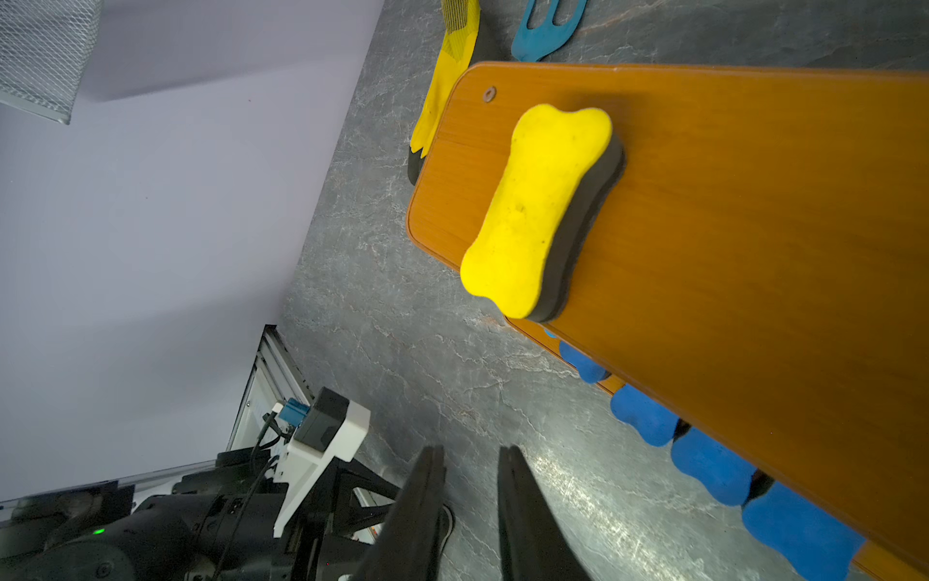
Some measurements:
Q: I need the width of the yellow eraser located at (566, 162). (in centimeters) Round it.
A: 4 cm
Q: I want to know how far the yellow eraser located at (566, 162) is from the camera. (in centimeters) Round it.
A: 11 cm
